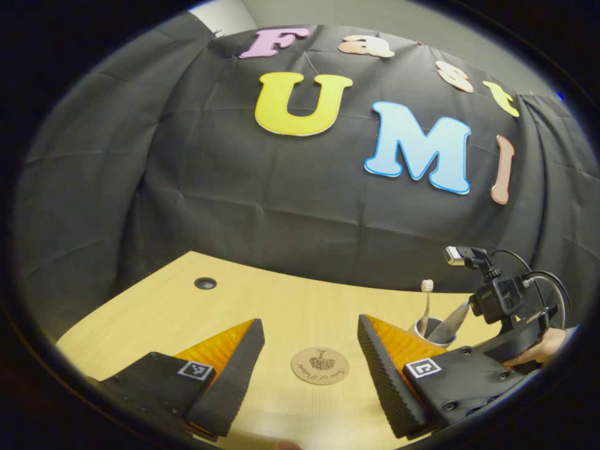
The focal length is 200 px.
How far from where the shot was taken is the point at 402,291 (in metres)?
0.623

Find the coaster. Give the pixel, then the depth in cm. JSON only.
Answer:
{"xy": [319, 365], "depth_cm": 28.1}

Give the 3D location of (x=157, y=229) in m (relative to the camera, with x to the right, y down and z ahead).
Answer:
(-0.699, 0.015, 0.801)

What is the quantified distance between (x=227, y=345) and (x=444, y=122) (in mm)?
930

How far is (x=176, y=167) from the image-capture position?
737mm

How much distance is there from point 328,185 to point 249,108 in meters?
0.481

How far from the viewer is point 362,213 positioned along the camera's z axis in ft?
2.183

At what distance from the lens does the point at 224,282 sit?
0.536 metres

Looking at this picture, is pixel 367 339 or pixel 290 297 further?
pixel 290 297

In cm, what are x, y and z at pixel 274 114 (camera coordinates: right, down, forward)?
(-10.0, -48.0, 65.7)

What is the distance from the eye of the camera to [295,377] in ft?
0.821

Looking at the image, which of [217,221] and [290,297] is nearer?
[290,297]

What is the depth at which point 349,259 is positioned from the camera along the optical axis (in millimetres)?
699

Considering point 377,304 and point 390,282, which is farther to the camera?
point 390,282

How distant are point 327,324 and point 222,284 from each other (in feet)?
1.033

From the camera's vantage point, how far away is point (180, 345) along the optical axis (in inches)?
10.24

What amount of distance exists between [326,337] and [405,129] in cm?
79.2

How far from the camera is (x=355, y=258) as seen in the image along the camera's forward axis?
69.4cm
